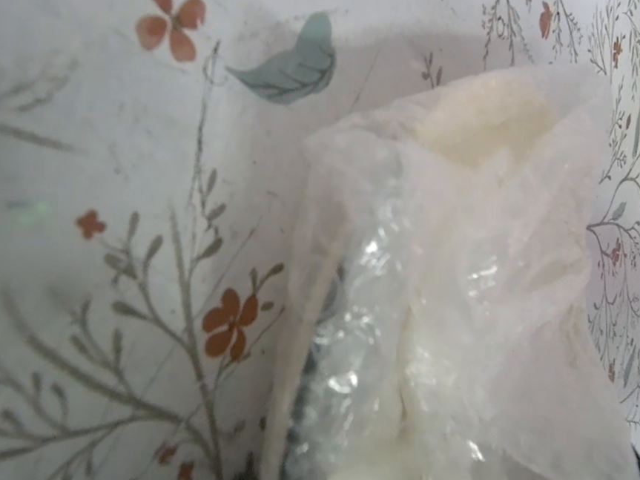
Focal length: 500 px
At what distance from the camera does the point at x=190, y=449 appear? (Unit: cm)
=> 8.4 centimetres.
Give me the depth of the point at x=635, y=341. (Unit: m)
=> 0.362 metres.
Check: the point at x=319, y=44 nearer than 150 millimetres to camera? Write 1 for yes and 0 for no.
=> 1
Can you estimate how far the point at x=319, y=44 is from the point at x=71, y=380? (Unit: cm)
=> 6.9 centimetres.
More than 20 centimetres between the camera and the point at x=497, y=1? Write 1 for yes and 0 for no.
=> 0
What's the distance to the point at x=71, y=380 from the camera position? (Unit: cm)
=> 6.8 centimetres.
